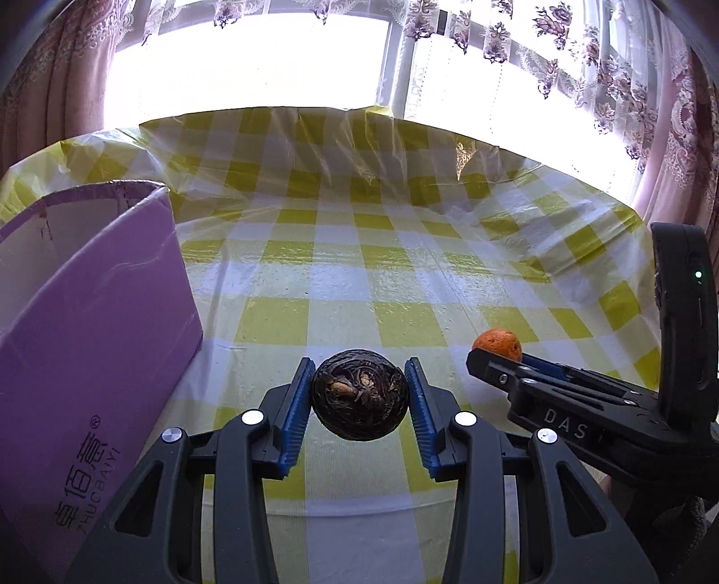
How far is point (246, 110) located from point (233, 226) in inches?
9.54

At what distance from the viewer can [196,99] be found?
38.5 centimetres

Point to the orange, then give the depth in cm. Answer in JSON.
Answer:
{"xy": [498, 342], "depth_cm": 16.4}

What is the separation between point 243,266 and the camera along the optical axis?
10.80 inches

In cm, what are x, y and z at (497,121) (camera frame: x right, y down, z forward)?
(32.4, -42.1, 50.2)

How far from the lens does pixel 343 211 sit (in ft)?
1.429

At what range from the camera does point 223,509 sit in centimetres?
4.1

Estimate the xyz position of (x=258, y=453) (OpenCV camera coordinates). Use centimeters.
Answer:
(-2.9, 4.3, 6.4)

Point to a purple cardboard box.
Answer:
(85, 324)

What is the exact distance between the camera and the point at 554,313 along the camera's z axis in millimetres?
288

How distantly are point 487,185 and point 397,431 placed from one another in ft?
1.674

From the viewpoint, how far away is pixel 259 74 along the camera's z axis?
38.8 centimetres

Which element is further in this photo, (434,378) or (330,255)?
(330,255)

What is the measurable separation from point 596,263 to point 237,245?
0.508 metres

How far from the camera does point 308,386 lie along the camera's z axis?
106 mm

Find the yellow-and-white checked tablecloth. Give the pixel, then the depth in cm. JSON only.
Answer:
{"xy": [359, 279], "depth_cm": 28.5}

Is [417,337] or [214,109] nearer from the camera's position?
[417,337]

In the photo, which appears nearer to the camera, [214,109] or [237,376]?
[237,376]

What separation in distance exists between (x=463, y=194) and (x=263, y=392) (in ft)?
1.607

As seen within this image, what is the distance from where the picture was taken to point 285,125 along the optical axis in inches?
16.17
